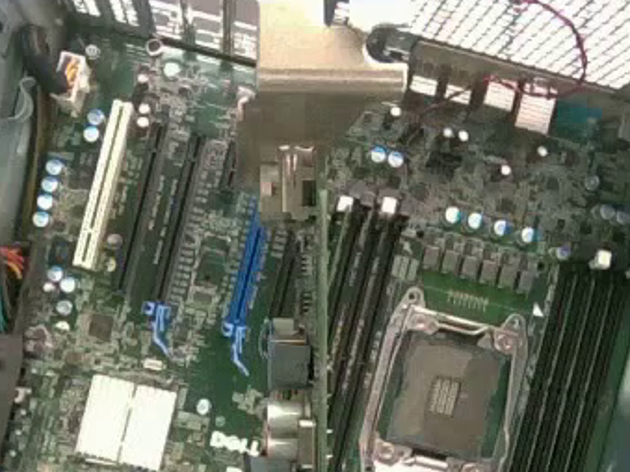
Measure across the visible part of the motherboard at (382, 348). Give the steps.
Actual size ≈ 30.6 cm
Endpoints: (27, 295), (615, 384)
Size in the image = √((615 - 27)² + (384 - 295)²) = 595 px
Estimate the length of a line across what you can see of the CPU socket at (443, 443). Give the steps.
Actual size ≈ 7.8 cm
Endpoints: (360, 433), (506, 452)
Size in the image = √((506 - 360)² + (452 - 433)²) = 147 px
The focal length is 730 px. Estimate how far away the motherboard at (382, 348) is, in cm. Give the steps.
Depth = focal length × actual size / size in the image = 730 × 30.6 / 595 = 37.5 cm
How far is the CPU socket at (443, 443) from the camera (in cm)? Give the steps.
Depth = focal length × actual size / size in the image = 730 × 7.8 / 147 = 38.7 cm
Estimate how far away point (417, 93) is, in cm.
37.5
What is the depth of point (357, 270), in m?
0.38
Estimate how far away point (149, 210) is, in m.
0.38
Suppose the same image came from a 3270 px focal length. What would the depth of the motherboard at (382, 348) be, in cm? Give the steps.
Depth = focal length × actual size / size in the image = 3270 × 30.6 / 595 = 168.2 cm
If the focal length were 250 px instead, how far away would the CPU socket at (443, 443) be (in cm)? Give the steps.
Depth = focal length × actual size / size in the image = 250 × 7.8 / 147 = 13.3 cm
